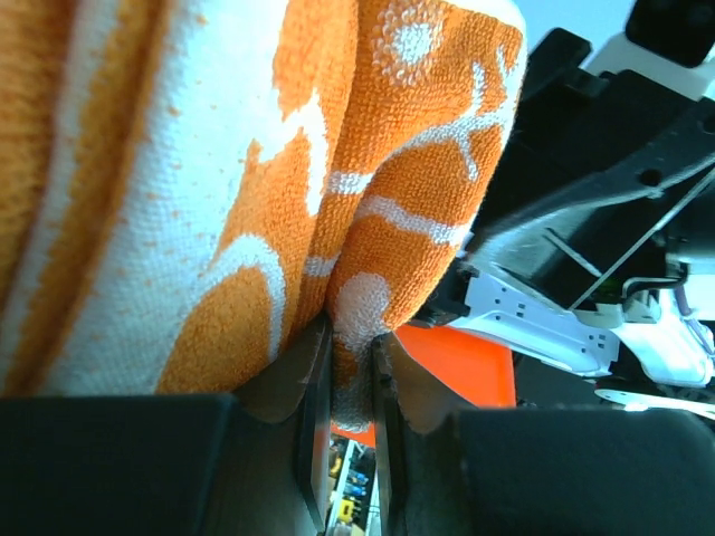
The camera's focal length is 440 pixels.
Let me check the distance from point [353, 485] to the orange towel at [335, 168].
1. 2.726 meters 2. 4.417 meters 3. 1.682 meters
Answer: 1
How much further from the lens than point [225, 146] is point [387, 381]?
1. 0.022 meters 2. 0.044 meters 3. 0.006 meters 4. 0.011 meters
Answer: 1
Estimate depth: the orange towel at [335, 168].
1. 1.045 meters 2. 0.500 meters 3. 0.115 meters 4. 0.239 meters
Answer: 3
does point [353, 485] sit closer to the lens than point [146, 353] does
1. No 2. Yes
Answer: 1
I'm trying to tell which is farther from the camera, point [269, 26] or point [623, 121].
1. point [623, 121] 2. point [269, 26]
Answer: 1
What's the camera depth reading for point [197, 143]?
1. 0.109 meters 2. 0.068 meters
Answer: 2
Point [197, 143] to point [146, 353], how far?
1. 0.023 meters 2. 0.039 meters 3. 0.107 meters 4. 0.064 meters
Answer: 2
